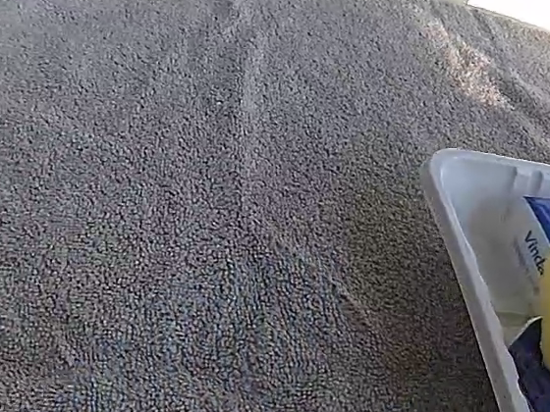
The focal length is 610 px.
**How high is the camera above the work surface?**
0.167 metres

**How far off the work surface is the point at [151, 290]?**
0.000 metres

